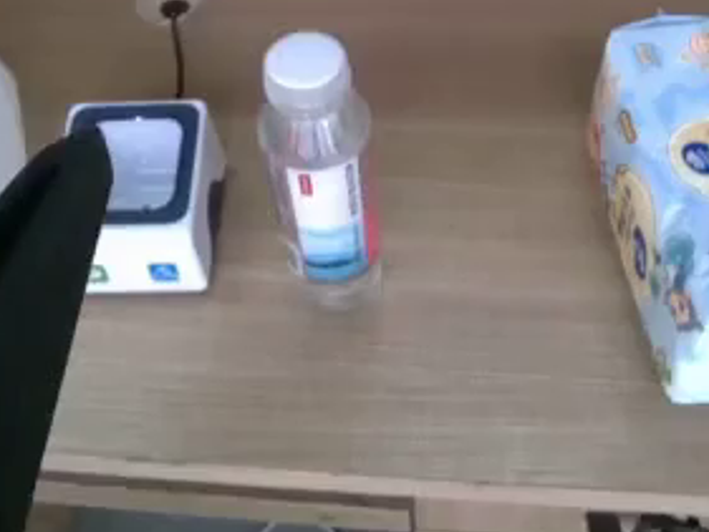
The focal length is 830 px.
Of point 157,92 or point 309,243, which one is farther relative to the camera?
point 157,92

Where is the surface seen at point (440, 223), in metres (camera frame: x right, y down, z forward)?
(0.059, -0.030, 0.560)

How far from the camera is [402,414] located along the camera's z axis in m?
0.492

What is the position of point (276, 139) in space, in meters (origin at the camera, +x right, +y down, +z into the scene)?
(-0.037, -0.062, 0.395)

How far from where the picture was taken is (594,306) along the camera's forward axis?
1.714 feet

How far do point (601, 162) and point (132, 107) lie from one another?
0.311 metres

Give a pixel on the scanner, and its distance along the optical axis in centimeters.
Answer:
(147, 190), 50.3 centimeters

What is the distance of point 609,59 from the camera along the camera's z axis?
1.660ft

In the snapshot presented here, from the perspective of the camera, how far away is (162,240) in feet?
1.634

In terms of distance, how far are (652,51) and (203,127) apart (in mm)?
287

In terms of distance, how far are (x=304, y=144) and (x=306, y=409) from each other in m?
0.178

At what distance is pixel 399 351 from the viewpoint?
51.3cm

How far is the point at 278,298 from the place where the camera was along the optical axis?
0.536 metres

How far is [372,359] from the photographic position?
1.680ft

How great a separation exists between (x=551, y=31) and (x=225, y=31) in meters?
0.262

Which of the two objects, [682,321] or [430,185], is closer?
[682,321]

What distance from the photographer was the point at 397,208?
567mm
